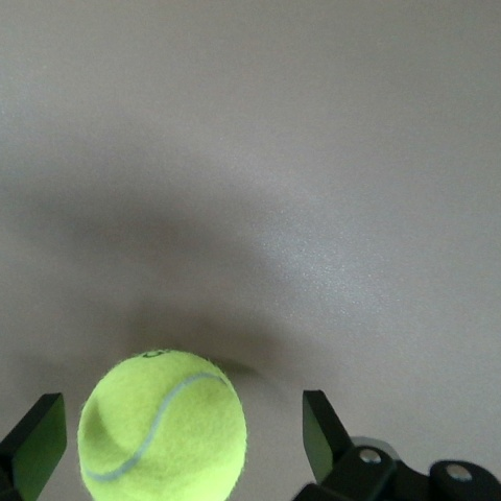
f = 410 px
1. What move in the gripper's own frame would carry the fingertips to the tennis ball?
Left by 0.3 inches, down by 0.0 inches, back by 1.0 inches
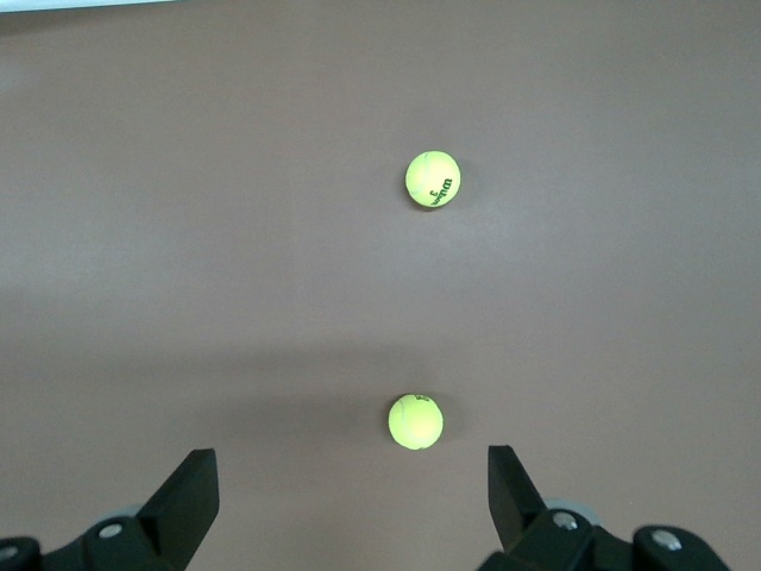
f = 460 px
2. What move in the gripper's own frame would carry the fingertips to the tennis ball at 432,179?
Right by 2.9 inches, up by 5.7 inches, forward by 16.1 inches
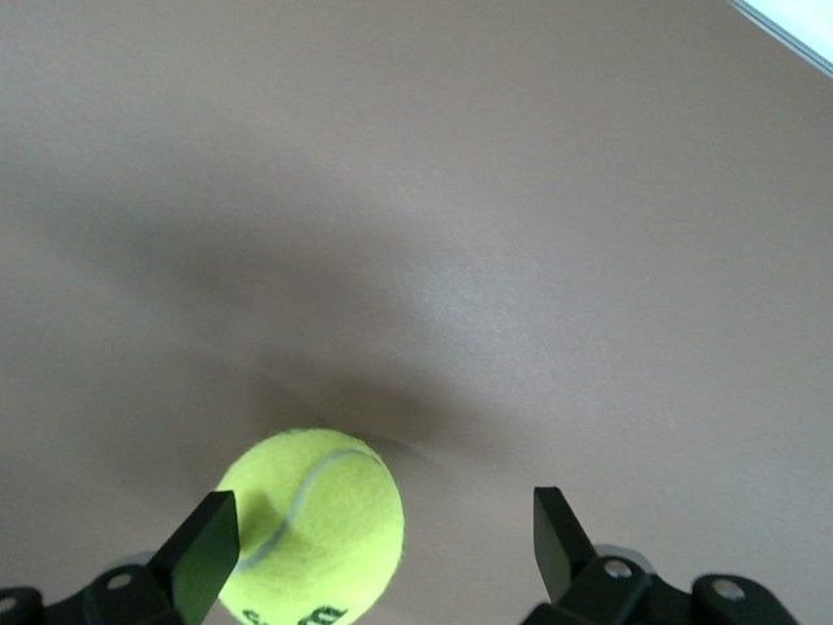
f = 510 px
3. What move in the gripper's own frame would carry the fingertips to the tennis ball?
Left by 0.8 inches, up by 0.2 inches, back by 0.4 inches
